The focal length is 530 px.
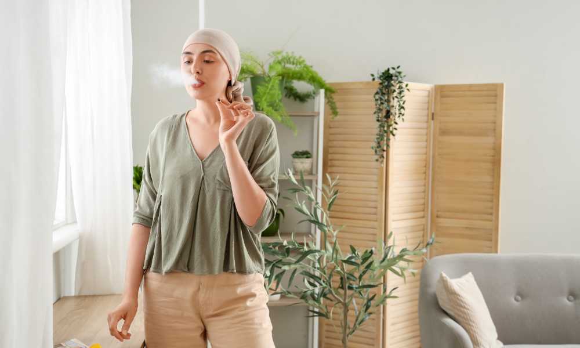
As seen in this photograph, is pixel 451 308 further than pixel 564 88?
No

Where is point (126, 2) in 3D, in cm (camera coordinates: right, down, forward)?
(-74, -78, 239)

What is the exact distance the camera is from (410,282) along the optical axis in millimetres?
3863

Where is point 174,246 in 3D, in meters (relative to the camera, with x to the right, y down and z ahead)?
(-0.32, 0.20, 1.44)

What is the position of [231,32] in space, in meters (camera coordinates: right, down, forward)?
(-0.47, -1.12, 4.17)

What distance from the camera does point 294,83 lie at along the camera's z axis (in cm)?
415

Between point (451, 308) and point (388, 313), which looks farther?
point (388, 313)

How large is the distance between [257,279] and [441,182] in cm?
274

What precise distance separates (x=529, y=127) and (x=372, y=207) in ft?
4.84

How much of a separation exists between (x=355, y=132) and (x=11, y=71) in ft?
9.33

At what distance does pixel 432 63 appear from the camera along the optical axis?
4.21 m

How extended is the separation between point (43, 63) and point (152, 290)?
0.66m

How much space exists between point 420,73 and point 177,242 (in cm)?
325

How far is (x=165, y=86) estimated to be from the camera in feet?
8.98

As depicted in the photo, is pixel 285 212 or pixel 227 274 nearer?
pixel 227 274

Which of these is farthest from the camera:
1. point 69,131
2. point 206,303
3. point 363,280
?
point 363,280

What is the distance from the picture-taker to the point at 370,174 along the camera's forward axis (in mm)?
3783

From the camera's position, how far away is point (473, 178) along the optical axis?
12.6 feet

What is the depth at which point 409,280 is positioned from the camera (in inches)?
152

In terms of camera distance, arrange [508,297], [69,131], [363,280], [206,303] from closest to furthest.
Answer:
[206,303]
[69,131]
[508,297]
[363,280]

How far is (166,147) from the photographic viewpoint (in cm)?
150

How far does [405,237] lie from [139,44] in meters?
2.30

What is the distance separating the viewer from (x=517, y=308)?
107 inches
